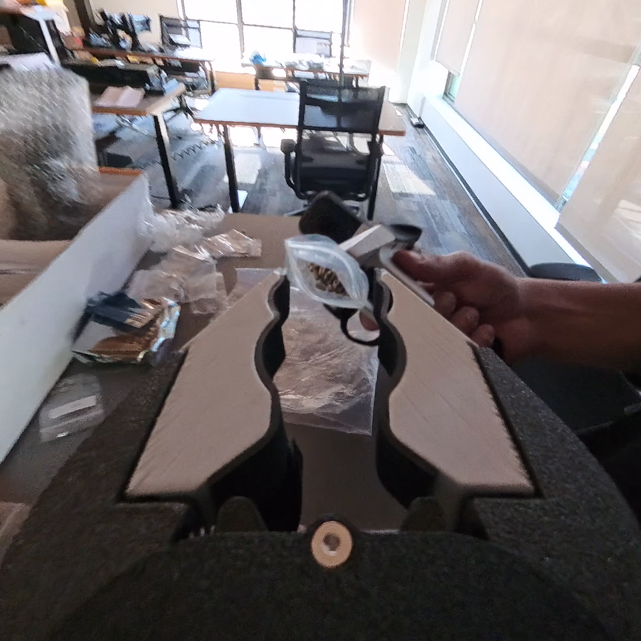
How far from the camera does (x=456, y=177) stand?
140.90 inches

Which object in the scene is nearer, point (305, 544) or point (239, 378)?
point (305, 544)

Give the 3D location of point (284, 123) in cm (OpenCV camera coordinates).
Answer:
(-20.1, -111.9, 203.9)

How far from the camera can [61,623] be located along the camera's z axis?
0.155ft

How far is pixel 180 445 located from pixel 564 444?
2.89 inches

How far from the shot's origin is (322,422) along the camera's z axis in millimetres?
306

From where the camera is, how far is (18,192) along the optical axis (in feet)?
1.33

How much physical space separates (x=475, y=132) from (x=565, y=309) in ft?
13.07

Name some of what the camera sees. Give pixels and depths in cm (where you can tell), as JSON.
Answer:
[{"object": "mesh chair", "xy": [333, 150]}, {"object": "open box", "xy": [24, 324], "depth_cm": 28.1}]

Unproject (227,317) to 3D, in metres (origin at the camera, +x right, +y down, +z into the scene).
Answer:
(-0.027, -0.001, 0.106)

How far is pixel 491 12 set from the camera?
3018 millimetres

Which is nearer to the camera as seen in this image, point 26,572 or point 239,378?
point 26,572

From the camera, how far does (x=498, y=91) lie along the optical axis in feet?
9.54

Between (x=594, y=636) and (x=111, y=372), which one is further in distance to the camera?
(x=111, y=372)

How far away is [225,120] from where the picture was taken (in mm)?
2015

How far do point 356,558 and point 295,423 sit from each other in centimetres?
25.9

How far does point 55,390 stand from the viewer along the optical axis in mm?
317

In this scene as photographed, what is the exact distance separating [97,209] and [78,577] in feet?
1.56
